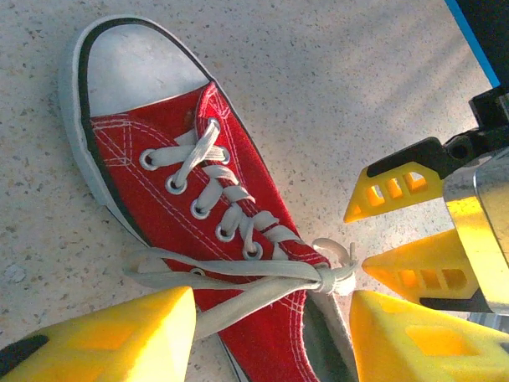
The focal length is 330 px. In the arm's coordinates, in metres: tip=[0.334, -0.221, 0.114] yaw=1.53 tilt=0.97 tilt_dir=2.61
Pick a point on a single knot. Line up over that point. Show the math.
Single knot: pixel (323, 278)
Where the gripper would land: (210, 306)
Error right in the picture ≈ 0.048 m
Error up in the picture ≈ 0.012 m
Picture right, in the arm's axes = (cos(yaw), sin(yaw)) = (cos(1.53), sin(1.53)) = (0.041, 0.999)
Picture up, in the arm's axes = (-sin(yaw), cos(yaw)) = (-0.999, 0.041)
Move = error right · picture right + error up · picture up = 0.048 · (0.041, 0.999) + 0.012 · (-0.999, 0.041) = (-0.010, 0.048) m
New position = tip + move = (0.334, -0.221) + (-0.010, 0.048) = (0.324, -0.173) m
Length of the move = √((-0.010)² + 0.048²) = 0.049 m
Lined up before the move (within 0.02 m)? 0.049 ≥ 0.02, so no
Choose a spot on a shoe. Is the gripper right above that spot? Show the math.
Shoe: pixel (210, 205)
Where the gripper would land: (210, 306)
Error right in the picture ≈ 0.001 m
Error up in the picture ≈ 0.044 m
Picture right, in the arm's axes = (cos(yaw), sin(yaw)) = (cos(1.53), sin(1.53)) = (0.041, 0.999)
Picture up, in the arm's axes = (-sin(yaw), cos(yaw)) = (-0.999, 0.041)
Move = error right · picture right + error up · picture up = 0.001 · (0.041, 0.999) + 0.044 · (-0.999, 0.041) = (-0.044, 0.003) m
New position = tip + move = (0.334, -0.221) + (-0.044, 0.003) = (0.290, -0.218) m
Length of the move = √((-0.044)² + 0.003²) = 0.044 m
Lined up (within 0.02 m)? 0.044 ≥ 0.02, so no
